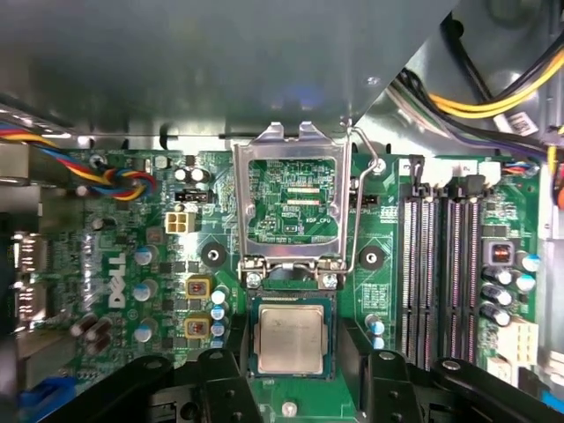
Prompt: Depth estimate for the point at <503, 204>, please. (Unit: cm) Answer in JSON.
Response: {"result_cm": 16.6}

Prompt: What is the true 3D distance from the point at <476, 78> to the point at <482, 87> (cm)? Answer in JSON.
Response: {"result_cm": 0.5}

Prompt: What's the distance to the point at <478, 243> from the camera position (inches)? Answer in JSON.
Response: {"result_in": 6.4}

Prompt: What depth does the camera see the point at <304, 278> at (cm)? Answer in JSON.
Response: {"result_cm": 16.4}

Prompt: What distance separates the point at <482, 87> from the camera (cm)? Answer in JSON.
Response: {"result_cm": 17.0}

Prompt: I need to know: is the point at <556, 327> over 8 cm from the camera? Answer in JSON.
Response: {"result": true}

